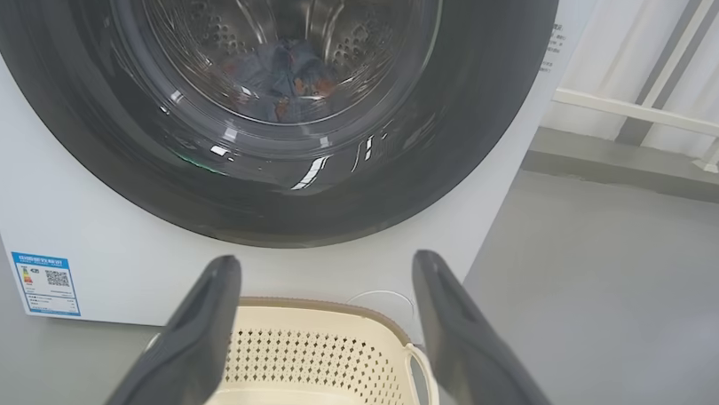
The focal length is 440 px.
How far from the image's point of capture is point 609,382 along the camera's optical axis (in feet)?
2.33

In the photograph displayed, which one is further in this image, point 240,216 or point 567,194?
point 567,194

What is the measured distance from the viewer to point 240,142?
451 mm

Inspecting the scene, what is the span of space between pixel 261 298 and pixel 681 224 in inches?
52.08

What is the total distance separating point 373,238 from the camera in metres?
0.53

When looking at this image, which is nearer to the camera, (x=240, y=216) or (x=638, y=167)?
(x=240, y=216)

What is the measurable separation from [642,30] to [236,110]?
1394 mm

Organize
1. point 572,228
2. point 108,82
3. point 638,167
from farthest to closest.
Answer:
point 638,167
point 572,228
point 108,82

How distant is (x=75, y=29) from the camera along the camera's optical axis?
342 mm

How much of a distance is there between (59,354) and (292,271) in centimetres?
31.8

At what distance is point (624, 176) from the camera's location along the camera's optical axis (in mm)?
1474

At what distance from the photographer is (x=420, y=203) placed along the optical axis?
0.45 metres

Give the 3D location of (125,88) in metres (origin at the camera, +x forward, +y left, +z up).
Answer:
(0.382, 0.214, 0.104)

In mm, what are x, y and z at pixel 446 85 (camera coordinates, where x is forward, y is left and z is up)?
(398, -80, 106)

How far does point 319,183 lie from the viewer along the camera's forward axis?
44.0cm

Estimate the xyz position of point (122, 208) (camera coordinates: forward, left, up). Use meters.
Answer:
(0.460, 0.260, -0.008)

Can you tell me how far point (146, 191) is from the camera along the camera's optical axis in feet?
1.36

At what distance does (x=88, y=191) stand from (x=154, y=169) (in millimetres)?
100

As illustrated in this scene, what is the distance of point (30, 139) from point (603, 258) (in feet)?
3.67

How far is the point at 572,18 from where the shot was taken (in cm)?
40.0

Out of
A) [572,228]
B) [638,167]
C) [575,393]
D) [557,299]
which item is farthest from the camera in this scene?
[638,167]

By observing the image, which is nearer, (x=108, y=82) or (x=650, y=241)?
(x=108, y=82)

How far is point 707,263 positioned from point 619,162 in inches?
18.03
